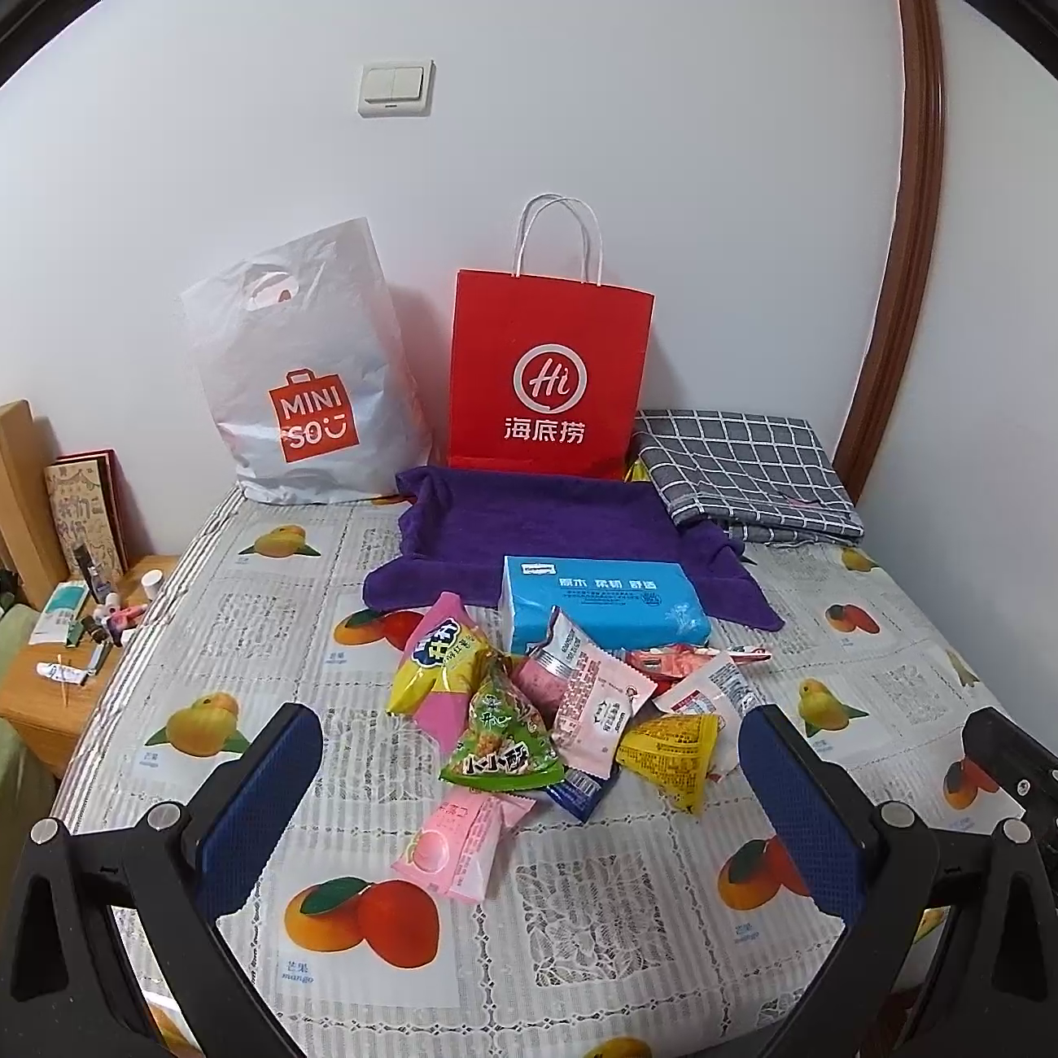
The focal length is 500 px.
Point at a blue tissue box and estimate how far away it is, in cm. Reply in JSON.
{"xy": [601, 602], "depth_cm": 36.9}
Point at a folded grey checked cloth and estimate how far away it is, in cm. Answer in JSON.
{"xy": [745, 472], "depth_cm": 65.8}
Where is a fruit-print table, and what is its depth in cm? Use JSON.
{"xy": [606, 904], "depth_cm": 23.1}
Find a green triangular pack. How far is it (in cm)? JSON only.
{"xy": [500, 748], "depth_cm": 26.5}
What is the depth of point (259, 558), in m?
0.454
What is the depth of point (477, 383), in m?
0.543
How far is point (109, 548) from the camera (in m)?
0.621
